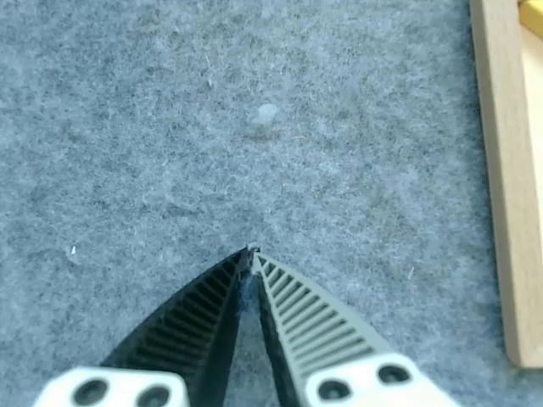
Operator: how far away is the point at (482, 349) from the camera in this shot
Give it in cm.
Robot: 12.3 centimeters
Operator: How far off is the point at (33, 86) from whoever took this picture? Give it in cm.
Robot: 14.9 centimeters
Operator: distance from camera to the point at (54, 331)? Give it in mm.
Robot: 143 millimeters
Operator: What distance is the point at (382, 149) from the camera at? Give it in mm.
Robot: 130 millimeters
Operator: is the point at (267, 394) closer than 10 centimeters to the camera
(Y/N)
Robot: N
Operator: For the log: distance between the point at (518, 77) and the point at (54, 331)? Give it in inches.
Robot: 7.1 inches
